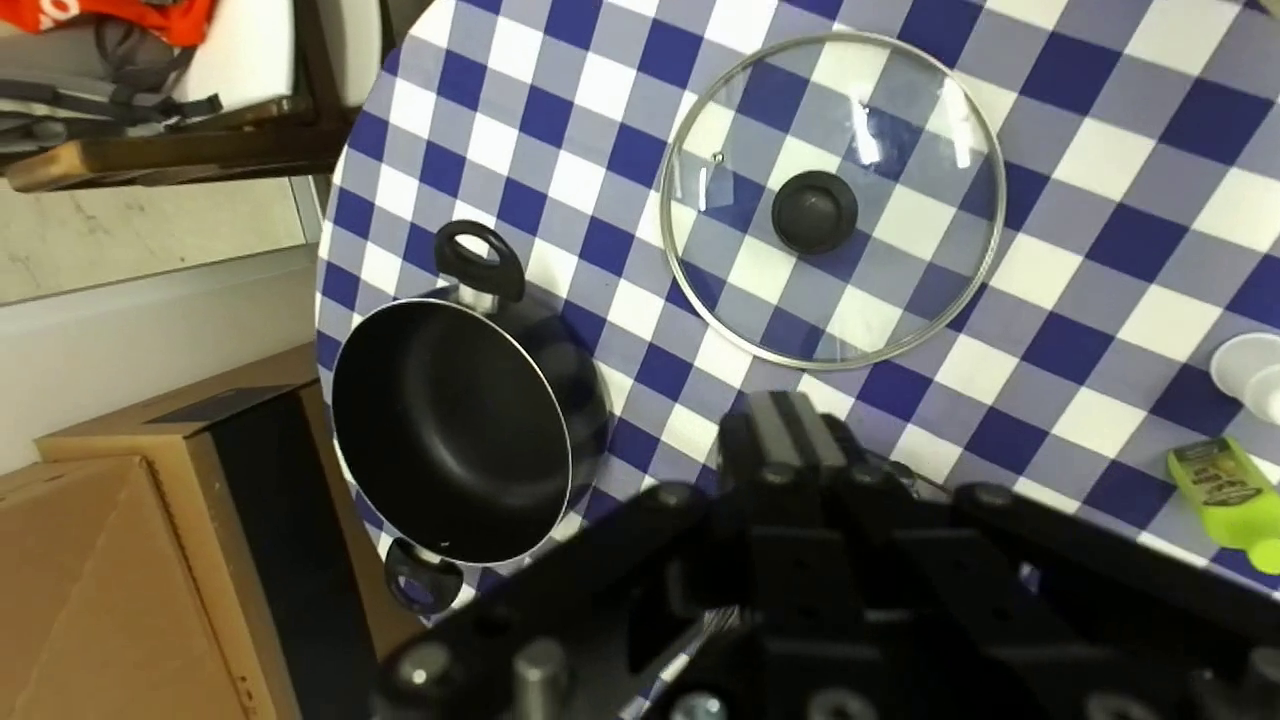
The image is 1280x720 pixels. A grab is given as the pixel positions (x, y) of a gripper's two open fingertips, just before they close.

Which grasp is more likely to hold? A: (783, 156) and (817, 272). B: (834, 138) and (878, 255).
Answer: A

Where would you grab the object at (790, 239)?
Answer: [[789, 163], [846, 257]]

